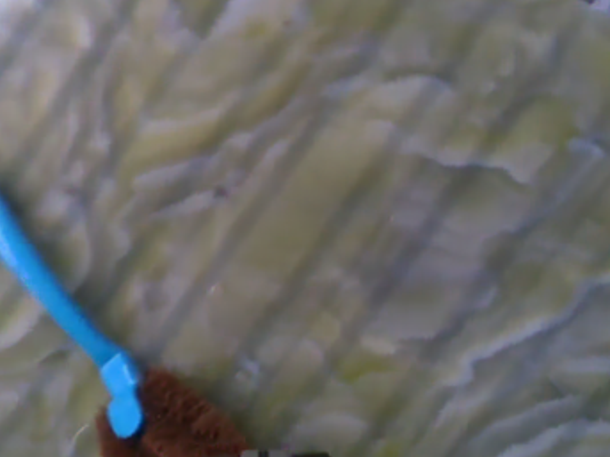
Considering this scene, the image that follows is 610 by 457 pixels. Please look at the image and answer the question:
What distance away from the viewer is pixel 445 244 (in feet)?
1.358

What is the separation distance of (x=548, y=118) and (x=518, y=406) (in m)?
0.147

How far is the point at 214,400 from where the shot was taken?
419 mm

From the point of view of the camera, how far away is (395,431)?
413 millimetres

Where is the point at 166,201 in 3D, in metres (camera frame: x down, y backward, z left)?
(-0.014, -0.422, 0.073)

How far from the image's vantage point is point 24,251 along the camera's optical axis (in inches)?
16.06

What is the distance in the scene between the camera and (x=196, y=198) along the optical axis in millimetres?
421

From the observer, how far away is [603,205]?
41.0 cm

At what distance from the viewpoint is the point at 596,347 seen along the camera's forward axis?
409 mm

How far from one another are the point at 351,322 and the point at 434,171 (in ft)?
0.292

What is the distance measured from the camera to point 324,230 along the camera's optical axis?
417 millimetres

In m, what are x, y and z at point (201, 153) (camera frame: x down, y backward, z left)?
(-0.039, -0.421, 0.054)

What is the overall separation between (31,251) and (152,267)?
0.062 metres

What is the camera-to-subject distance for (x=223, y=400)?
41.9 cm

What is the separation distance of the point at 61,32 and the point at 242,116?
0.107m

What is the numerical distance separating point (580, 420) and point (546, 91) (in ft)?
0.547

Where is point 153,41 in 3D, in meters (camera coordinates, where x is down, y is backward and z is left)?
(-0.098, -0.424, 0.080)

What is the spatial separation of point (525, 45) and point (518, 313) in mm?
136
